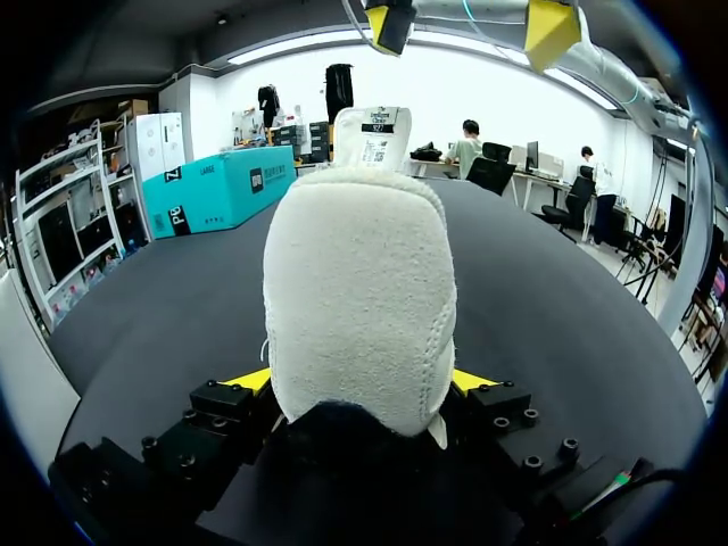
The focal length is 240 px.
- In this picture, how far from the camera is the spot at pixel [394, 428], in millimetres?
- 64 mm
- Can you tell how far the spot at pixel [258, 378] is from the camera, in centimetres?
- 9 cm
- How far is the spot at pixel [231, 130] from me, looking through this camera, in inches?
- 107 in
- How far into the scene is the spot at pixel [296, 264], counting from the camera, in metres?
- 0.06 m
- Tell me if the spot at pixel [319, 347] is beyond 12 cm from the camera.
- no
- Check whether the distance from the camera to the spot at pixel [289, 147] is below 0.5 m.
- no
